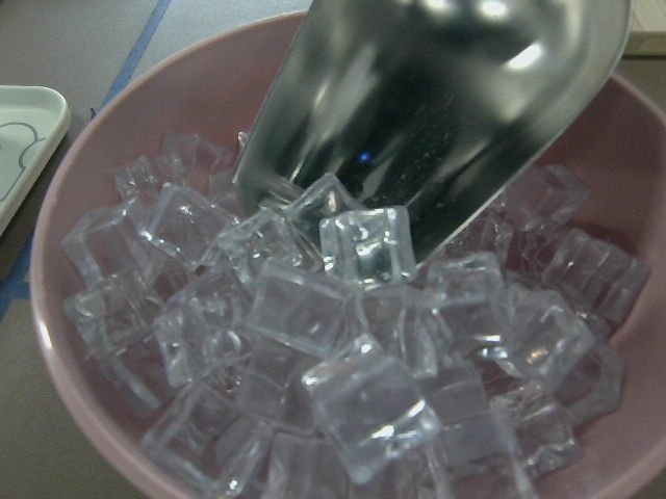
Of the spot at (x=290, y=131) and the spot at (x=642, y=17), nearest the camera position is the spot at (x=290, y=131).
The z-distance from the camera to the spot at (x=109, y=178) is 7 in.
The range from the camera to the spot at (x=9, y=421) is 8 in.
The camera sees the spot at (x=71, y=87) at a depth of 13 in.
